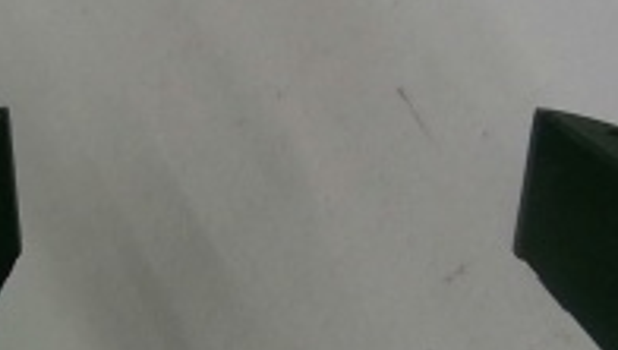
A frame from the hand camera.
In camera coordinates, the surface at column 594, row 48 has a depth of 18 cm.
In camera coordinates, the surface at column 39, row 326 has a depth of 15 cm.
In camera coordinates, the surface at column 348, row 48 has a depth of 17 cm.
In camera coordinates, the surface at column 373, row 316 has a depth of 17 cm.
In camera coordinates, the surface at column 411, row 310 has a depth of 17 cm.
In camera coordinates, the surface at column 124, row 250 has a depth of 16 cm.
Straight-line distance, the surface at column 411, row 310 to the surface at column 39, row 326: 9 cm.
